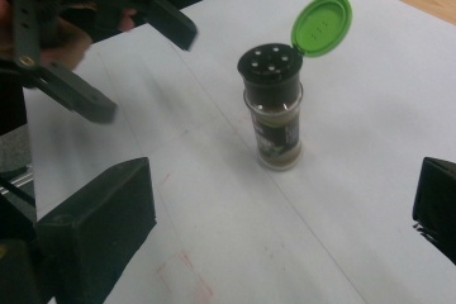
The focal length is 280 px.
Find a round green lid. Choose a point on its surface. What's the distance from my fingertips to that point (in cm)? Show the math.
Where the fingertips would meet: at (279, 167), depth ≈ 11.2 cm
Round green lid: at (321, 28), depth ≈ 17.3 cm
Ahead = object depth - fingertip depth = 17.3 - 11.2 = 6.1 cm
Right of the fingertips ≈ 3.1 cm
Down from the fingertips ≈ -8.4 cm
Distance = √(ahead² + right² + down²) = √(6.1² + 3.1² + (-8.4)²) = 10.8 cm
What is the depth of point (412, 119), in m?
0.261
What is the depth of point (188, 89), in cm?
32.3
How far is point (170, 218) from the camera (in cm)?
23.2
